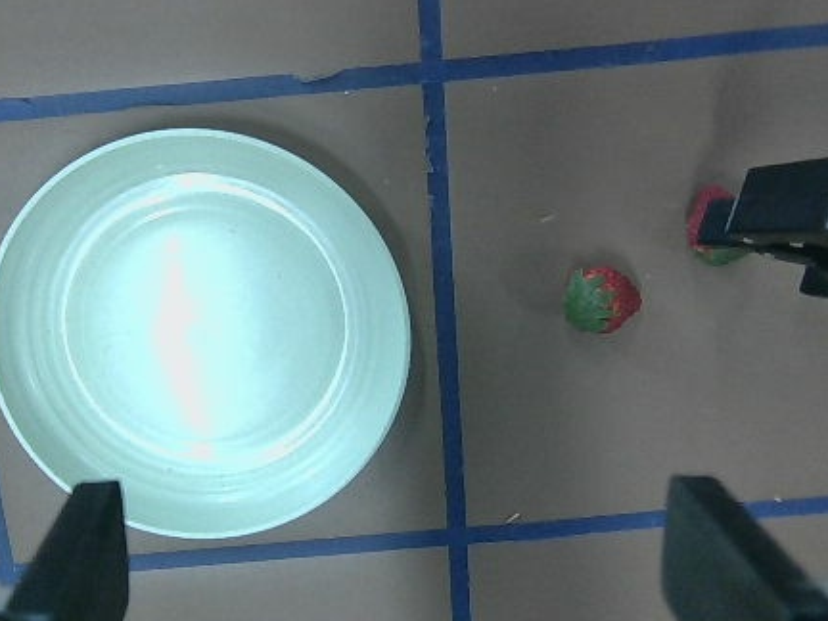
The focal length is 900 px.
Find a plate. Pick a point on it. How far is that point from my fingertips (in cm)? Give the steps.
Where the fingertips would meet: at (394, 498), depth ≈ 15.9 cm
Plate: at (196, 336), depth ≈ 43.4 cm
Ahead = object depth − fingertip depth = 43.4 − 15.9 = 27.5 cm
Right of the fingertips ≈ -7.6 cm
Down from the fingertips ≈ -1.2 cm
Straight-line distance = √(ahead² + right² + down²) = √(27.5² + (-7.6)² + (-1.2)²) = 28.6 cm
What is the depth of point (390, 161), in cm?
42.2
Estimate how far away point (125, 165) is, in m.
0.404
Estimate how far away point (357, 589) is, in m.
0.477
